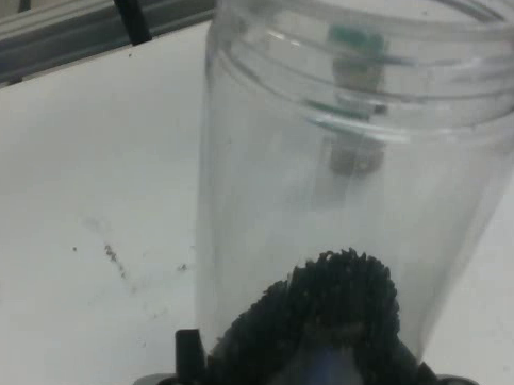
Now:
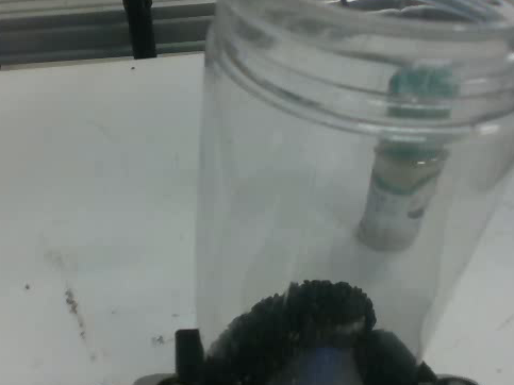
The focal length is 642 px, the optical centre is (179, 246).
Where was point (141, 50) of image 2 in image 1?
[136, 38]
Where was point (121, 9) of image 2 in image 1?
[112, 4]
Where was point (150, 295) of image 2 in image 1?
[171, 236]
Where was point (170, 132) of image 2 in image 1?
[168, 103]
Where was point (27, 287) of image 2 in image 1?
[74, 249]
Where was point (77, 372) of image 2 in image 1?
[123, 303]
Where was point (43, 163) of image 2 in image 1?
[69, 151]
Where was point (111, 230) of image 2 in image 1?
[132, 193]
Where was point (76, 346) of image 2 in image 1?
[119, 284]
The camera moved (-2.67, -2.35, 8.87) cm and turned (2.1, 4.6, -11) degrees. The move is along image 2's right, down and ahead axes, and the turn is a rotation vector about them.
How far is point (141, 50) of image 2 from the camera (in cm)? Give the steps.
Match in image 1: (136, 38)
Lens distortion: small
Corrected for the turn = (136, 38) rotated by (-2.1, -4.6, 11) degrees = (123, 53)
Parallax in x = 123 − 141 = -18 px
Pixels from centre = 123 − 179 = -56 px
Depth = (focal length × move right − pixels from centre × move ahead) ÷ parallax = (642 × (-2.67) − (-56) × 8.87) ÷ (-18) = (-1714.14 − (-496.72)) ÷ (-18) = -1217.42 ÷ (-18) = 67.6 cm
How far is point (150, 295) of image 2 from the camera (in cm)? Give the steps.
Match in image 1: (171, 236)
Lens distortion: small
Corrected for the turn = (171, 236) rotated by (-2.1, -4.6, 11) degrees = (119, 253)
Parallax in y = 253 − 295 = -42 px
Pixels from centre = 253 − 246 = 7 px
Depth = (focal length × move down − pixels from centre × move ahead) ÷ parallax = (642 × (-2.35) − 7 × 8.87) ÷ (-42) = (-1508.7 − 62.09) ÷ (-42) = -1570.79 ÷ (-42) = 37.4 cm
